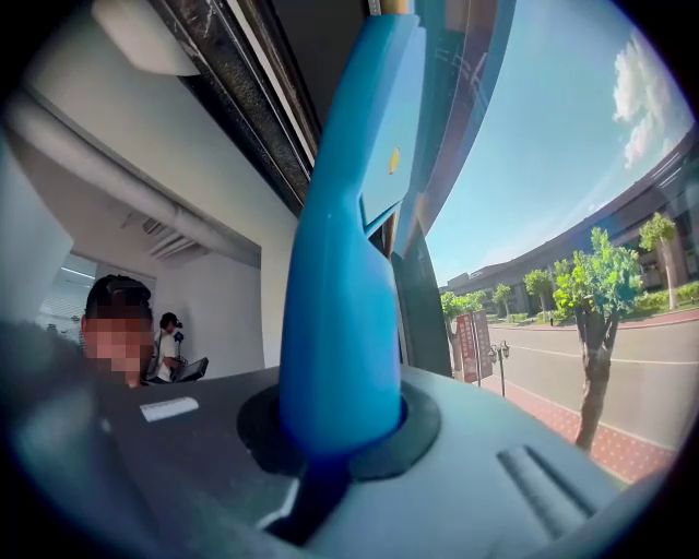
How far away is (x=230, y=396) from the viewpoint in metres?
0.05

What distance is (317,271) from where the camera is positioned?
0.181 ft

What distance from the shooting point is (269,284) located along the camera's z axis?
0.47 metres

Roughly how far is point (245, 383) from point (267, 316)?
0.43 meters

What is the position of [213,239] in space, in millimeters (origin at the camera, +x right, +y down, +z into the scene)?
(-725, -191, 748)

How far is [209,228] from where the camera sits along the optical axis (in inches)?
27.69

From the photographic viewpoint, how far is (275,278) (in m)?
0.47

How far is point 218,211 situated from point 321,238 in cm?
39.3

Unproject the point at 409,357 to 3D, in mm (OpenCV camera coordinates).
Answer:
(125, 166, 299)

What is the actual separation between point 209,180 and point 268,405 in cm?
35.1

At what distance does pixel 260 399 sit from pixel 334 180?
94 millimetres

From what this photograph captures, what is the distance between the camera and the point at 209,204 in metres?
0.28

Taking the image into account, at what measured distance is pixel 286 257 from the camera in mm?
478

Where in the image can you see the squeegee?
(347, 252)

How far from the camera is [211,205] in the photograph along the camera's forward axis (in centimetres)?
28.1
